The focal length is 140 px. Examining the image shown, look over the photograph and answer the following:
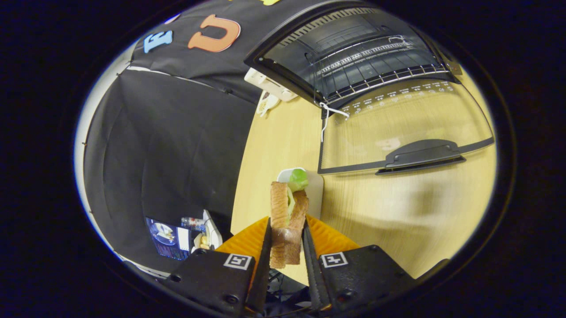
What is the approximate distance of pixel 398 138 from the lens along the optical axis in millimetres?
159

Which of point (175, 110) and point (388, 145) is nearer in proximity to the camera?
point (388, 145)

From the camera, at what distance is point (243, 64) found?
55.2 centimetres

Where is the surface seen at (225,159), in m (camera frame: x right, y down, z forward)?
(-0.376, -0.011, 0.812)

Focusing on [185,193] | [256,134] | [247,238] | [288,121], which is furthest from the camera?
[185,193]

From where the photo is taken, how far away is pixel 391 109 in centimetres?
17.4

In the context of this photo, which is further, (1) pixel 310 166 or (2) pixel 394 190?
(1) pixel 310 166

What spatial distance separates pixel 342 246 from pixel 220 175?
0.848 metres

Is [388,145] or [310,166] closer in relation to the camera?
[388,145]

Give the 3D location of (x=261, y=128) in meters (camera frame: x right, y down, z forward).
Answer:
(-0.091, -0.136, 0.500)

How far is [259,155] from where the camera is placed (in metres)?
0.434

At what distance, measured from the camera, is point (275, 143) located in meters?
0.392

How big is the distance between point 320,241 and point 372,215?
110 mm

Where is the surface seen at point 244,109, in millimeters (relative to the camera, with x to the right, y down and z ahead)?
(-280, -395, 856)

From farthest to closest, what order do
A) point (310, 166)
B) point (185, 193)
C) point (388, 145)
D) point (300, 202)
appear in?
point (185, 193) → point (310, 166) → point (388, 145) → point (300, 202)

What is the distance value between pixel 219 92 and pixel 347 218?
964 millimetres

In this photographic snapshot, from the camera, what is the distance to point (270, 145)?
408 mm

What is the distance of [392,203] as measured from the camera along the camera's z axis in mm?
137

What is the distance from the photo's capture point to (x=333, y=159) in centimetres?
23.6

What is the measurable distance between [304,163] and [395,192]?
7.31 inches

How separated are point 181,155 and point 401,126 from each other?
915mm

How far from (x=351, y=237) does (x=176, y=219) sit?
37.49 inches

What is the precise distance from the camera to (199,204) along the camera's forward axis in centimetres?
71.5
